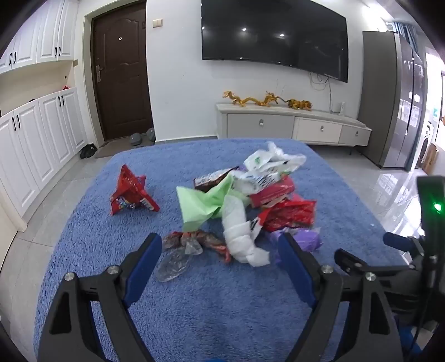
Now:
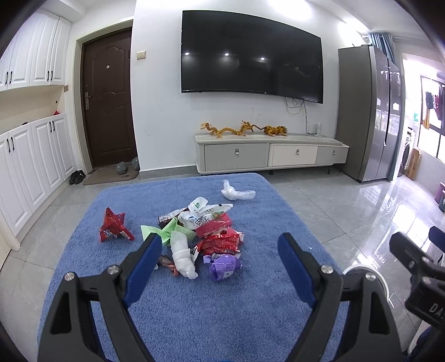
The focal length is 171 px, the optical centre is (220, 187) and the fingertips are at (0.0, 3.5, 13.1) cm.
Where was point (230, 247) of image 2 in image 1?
[304, 219]
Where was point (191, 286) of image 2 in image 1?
[251, 276]
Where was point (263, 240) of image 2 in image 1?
[326, 213]
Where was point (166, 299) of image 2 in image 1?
[215, 298]
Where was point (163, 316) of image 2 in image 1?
[212, 325]
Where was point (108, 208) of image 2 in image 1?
[124, 166]
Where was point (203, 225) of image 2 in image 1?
[266, 188]
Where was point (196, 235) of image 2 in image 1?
[249, 204]
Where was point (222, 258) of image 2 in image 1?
[301, 233]
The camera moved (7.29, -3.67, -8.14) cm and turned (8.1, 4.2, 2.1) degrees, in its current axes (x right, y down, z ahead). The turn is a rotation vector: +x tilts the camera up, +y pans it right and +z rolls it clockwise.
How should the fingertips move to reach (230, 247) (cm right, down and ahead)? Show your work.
In image 1: (304, 219)
Lens distortion: too large to triangulate
Depth by eye ≈ 26.2 cm
Right of the camera ≈ 1.6 cm
Down from the camera ≈ 9.6 cm
From the fingertips = (right, down, depth) − fingertips = (1.6, 9.6, 26.2) − (0.0, 3.5, 13.1) = (1.6, 6.1, 13.1) cm
Would the fingertips close on that exact spot? no
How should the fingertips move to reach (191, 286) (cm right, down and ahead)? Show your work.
In image 1: (251, 276)
Lens distortion: too large to triangulate
Depth by eye ≈ 24.0 cm
Right of the camera ≈ -4.6 cm
Down from the camera ≈ 15.9 cm
From the fingertips = (right, down, depth) − fingertips = (-4.6, 15.9, 24.0) − (0.0, 3.5, 13.1) = (-4.6, 12.4, 10.9) cm
Would the fingertips close on that exact spot? no
